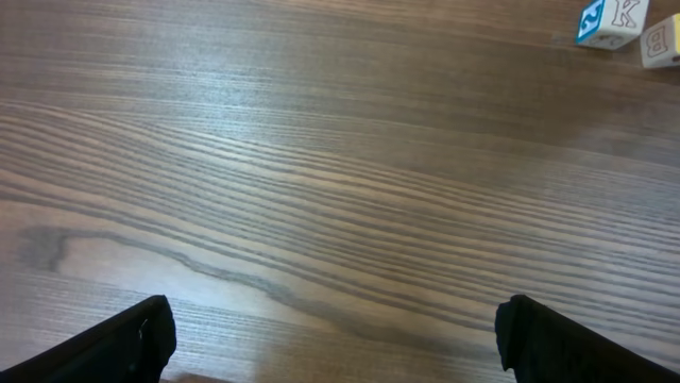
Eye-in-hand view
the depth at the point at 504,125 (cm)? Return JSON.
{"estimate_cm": 28}

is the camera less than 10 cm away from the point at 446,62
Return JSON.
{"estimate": false}

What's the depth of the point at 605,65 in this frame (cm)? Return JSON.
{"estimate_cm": 28}

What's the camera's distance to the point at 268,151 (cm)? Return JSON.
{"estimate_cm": 30}

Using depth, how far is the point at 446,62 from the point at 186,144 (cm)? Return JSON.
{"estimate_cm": 24}

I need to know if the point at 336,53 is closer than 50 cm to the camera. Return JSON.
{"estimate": true}

